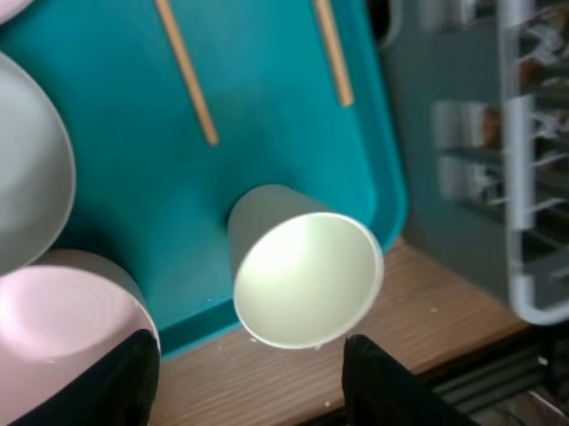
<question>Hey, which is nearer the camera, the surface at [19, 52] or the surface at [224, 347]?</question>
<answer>The surface at [19, 52] sits closer.</answer>
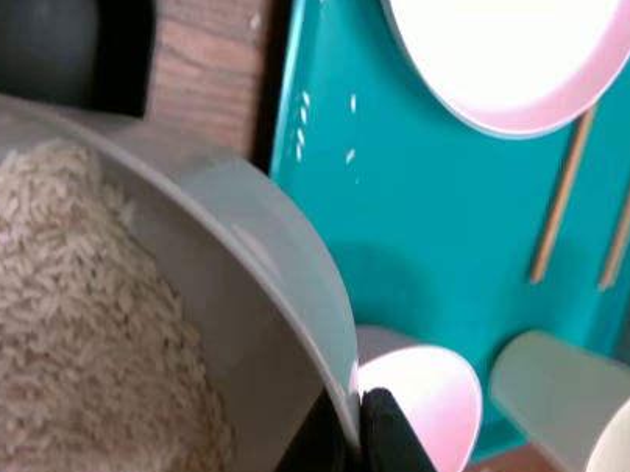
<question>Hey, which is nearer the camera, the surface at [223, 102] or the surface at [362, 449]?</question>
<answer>The surface at [362, 449] sits closer.</answer>
